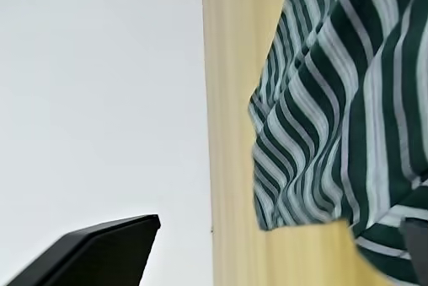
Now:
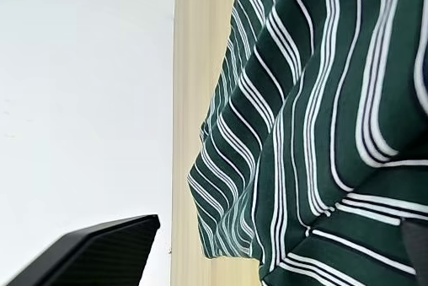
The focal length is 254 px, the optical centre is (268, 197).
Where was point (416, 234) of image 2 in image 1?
on the gripper
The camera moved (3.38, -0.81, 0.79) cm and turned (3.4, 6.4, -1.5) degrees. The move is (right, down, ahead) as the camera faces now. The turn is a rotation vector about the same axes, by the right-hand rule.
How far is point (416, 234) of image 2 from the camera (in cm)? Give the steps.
In image 1: it moves with the camera, so can't triangulate
Estimated depth ≈ 7.6 cm
